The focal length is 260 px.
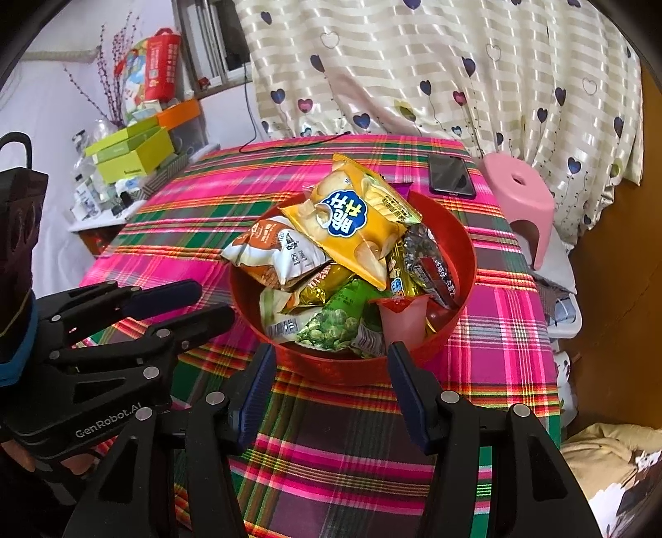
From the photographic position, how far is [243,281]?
21.8 cm

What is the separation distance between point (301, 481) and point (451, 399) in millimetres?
137

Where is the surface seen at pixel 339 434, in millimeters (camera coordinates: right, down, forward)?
(6, 111, 159)

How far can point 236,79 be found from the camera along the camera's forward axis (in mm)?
627

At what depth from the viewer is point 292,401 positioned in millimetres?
181

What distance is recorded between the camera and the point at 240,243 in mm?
202

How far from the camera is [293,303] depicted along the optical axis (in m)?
0.19

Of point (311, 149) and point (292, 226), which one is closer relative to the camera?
point (292, 226)

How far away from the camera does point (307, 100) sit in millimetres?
621

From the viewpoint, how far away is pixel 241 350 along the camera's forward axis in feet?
0.71

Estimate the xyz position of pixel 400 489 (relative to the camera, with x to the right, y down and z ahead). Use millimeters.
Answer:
(47, 142, 125)

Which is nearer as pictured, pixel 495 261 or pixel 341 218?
pixel 341 218

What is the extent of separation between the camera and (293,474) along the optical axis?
5.56 inches

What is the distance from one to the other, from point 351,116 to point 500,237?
21.85 inches

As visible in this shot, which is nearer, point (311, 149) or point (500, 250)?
point (500, 250)

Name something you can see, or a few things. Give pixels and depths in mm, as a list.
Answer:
- pink jelly cup (403, 320): 157 mm
- green pea packet (335, 318): 171 mm
- phone (450, 176): 368 mm
- yellow chip bag (352, 223): 176 mm

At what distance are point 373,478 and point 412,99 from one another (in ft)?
2.46

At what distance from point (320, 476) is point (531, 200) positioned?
2.012 ft
